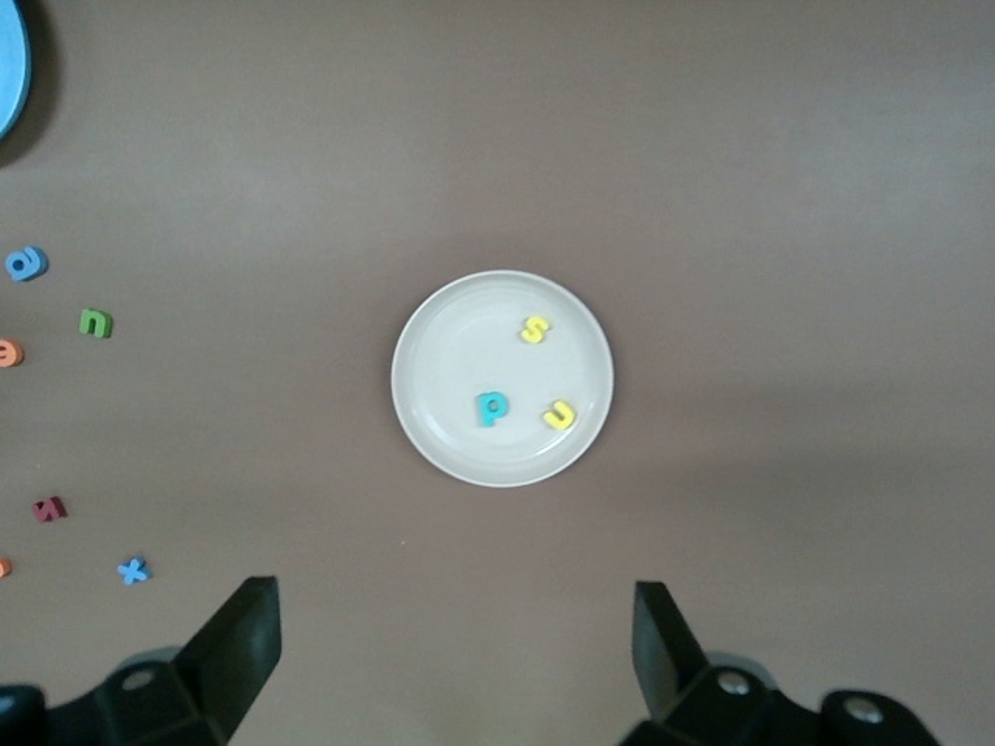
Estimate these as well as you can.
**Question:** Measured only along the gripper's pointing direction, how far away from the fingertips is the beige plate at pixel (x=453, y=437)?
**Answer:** 403 millimeters.

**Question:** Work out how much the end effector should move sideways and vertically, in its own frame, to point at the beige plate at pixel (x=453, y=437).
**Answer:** Shift 31 millimeters left and 46 millimeters down.

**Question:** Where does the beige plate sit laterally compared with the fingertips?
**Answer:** Best guess: 31 millimeters left.

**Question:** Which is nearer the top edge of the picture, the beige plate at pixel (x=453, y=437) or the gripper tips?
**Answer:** The beige plate at pixel (x=453, y=437) is nearer the top of the picture than the gripper tips.

